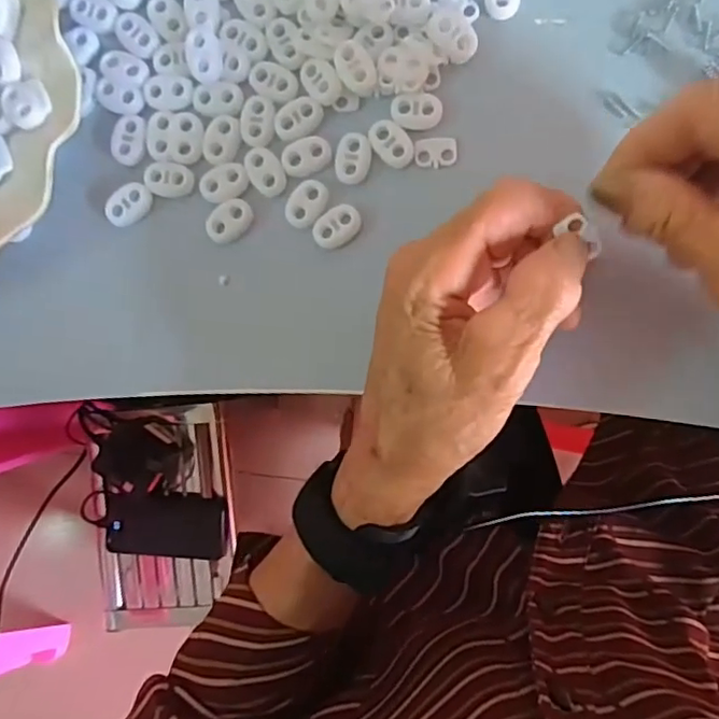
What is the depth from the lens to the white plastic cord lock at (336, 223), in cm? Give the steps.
Opposite edges: (317, 244), (357, 210)
True span across the view ≈ 2.3 cm
Span in pixels = √((357 - 317)² + (244 - 210)²) = 52 px
Focal length ≈ 630 px
Distance from the camera = focal length × true span / span in pixels = 630 × 2.3 / 52 = 27.9 cm
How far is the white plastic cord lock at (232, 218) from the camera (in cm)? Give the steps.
Opposite edges: (206, 220), (253, 220)
True span across the view ≈ 2.1 cm
Span in pixels = 253 - 206 = 47 px
Distance from the camera = focal length × true span / span in pixels = 630 × 2.1 / 47 = 28.1 cm
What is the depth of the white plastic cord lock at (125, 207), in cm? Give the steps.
Opposite edges: (108, 220), (148, 189)
True span across the view ≈ 2.3 cm
Span in pixels = √((148 - 108)² + (220 - 189)²) = 51 px
Distance from the camera = focal length × true span / span in pixels = 630 × 2.3 / 51 = 28.4 cm
